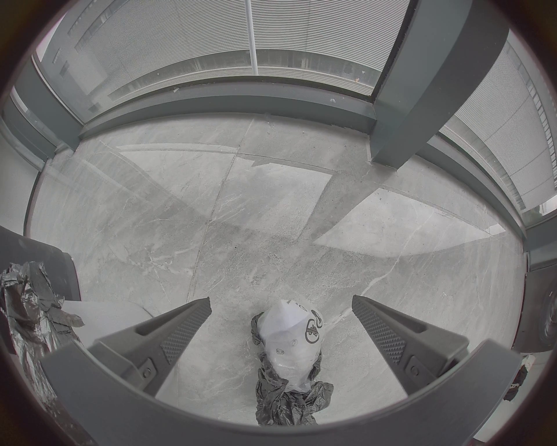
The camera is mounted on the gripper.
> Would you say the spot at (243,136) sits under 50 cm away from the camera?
Yes
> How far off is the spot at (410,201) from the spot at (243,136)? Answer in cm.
37.3 cm
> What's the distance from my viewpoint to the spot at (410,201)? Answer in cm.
24.0 cm
